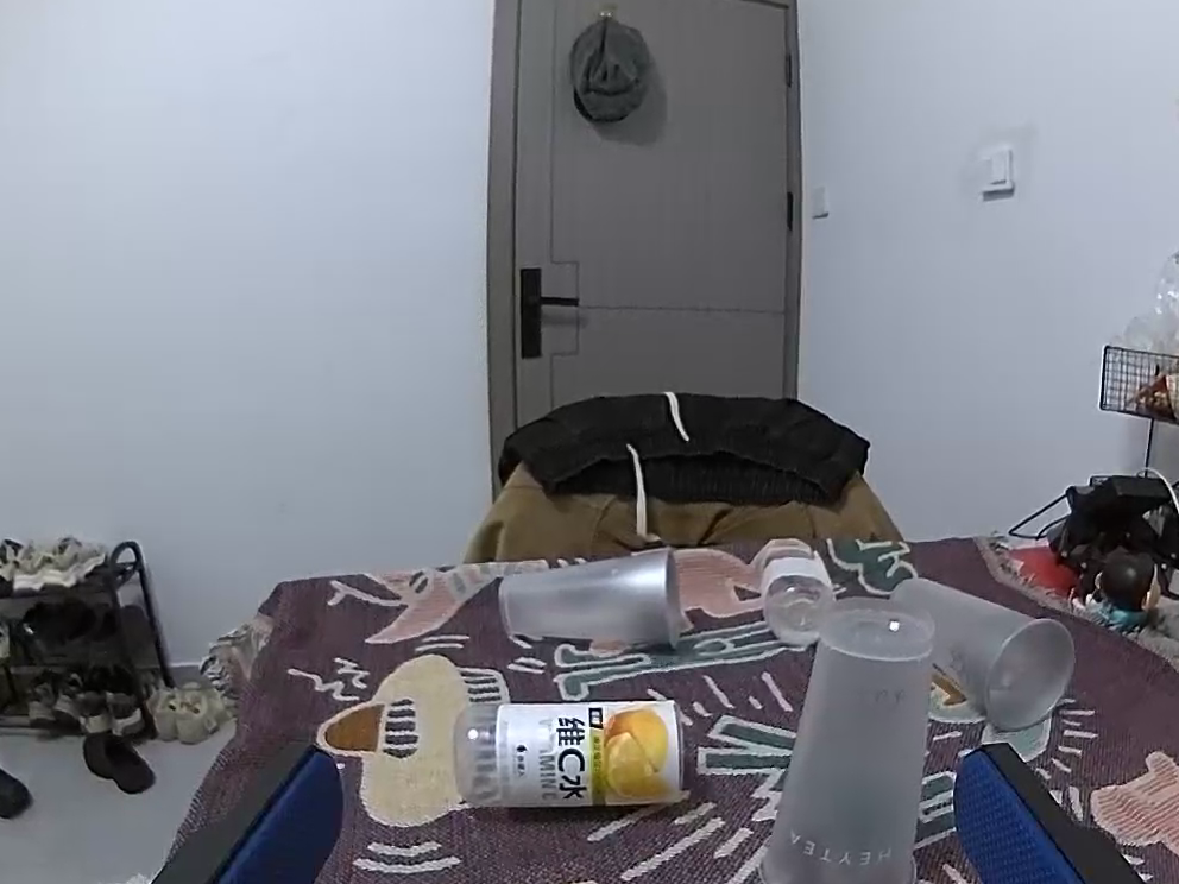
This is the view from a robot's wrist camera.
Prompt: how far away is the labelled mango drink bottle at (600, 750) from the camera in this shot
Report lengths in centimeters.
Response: 39.4 cm, roughly.

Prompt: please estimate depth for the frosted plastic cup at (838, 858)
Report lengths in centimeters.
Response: Looks like 32.2 cm.

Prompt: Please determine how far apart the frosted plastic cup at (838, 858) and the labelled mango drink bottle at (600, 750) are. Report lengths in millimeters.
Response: Somewhere around 143 mm.

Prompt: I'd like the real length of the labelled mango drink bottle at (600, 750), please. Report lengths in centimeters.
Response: About 12.8 cm.

